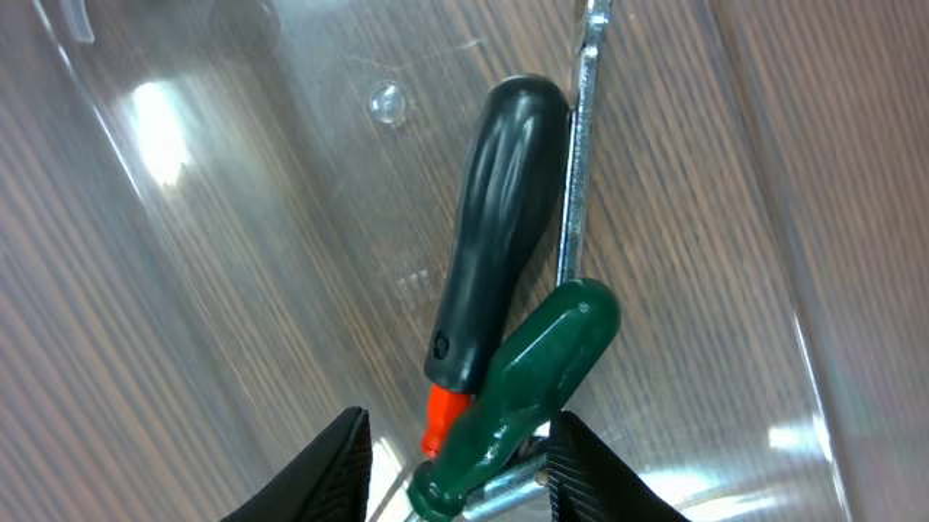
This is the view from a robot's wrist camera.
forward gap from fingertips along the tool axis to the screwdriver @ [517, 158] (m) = 0.032
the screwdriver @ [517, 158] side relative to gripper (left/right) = right
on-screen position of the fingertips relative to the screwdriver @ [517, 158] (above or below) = below
